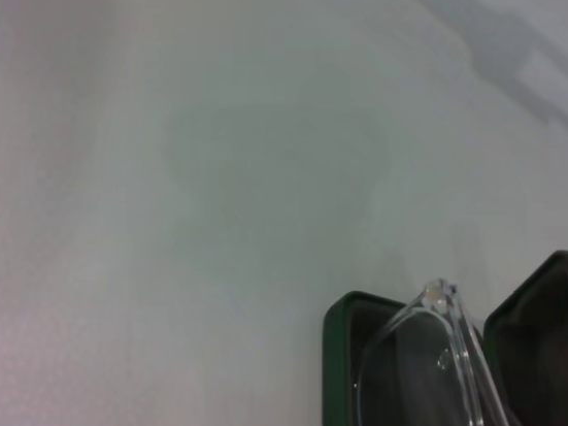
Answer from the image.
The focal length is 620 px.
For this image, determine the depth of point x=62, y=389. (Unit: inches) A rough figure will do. 7 inches
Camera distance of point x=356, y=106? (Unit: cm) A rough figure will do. 32 centimeters
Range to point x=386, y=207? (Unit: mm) 294 millimeters
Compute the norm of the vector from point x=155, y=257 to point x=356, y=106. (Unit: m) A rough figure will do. 0.15 meters
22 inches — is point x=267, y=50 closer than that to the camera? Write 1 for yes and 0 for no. 1
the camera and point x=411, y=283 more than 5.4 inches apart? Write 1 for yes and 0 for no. 1
